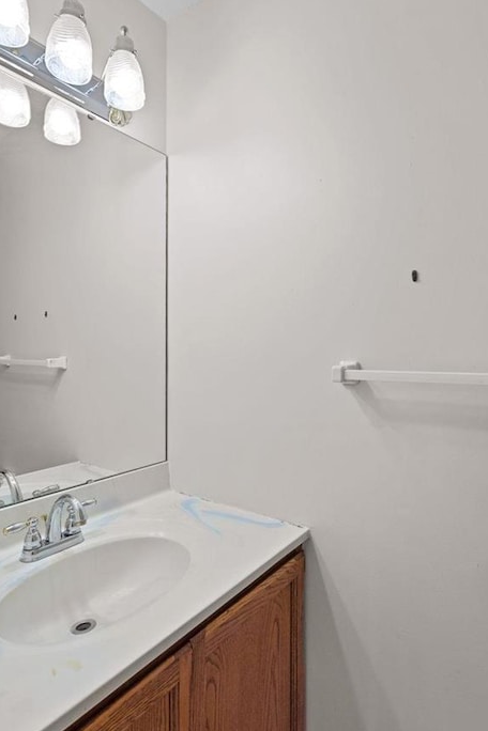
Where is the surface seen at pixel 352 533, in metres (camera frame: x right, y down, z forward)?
(0.27, 0.42, 1.10)

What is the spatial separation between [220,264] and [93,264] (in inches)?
15.2

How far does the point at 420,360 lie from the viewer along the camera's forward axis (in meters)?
1.00

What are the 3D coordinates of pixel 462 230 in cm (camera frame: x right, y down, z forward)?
(48, -30, 94)

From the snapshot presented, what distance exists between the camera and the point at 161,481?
1.45 m

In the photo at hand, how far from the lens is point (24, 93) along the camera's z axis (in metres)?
1.09

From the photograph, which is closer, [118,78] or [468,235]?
[468,235]

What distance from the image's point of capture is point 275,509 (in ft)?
4.03

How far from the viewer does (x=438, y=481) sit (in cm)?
98

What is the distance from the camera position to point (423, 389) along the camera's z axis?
99 centimetres

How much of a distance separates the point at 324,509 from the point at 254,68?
1.26 meters

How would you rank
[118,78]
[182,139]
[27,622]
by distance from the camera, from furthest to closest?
[182,139], [118,78], [27,622]

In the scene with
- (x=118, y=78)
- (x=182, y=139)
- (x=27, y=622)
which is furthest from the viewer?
(x=182, y=139)

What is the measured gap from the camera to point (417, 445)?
3.30ft

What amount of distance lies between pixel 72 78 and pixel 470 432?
1.33 metres

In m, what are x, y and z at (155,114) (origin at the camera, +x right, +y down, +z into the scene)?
(-0.30, -0.85, 1.45)

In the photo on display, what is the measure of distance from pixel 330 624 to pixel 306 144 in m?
1.27

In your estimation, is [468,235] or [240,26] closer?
[468,235]

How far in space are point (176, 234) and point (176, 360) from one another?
0.43 m

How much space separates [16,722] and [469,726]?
3.03ft

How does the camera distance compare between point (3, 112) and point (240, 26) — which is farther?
point (240, 26)

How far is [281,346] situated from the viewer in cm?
121

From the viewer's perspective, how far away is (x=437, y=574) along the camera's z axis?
3.24ft
